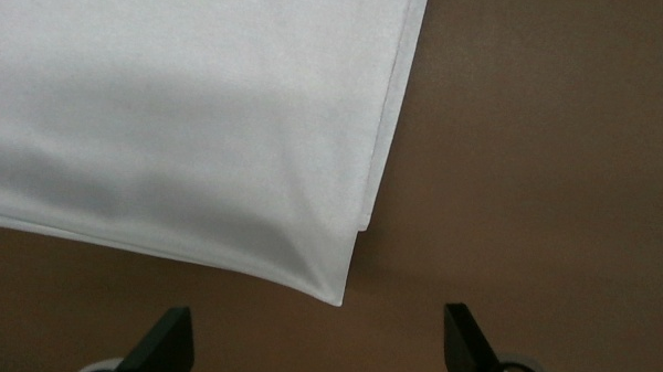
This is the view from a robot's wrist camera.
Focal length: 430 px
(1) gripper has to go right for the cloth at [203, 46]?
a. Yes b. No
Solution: b
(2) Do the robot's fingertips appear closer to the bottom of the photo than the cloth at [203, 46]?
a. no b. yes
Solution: b
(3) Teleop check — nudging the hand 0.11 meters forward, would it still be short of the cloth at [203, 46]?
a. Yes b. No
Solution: b
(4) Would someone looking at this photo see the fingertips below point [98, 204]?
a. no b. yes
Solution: b
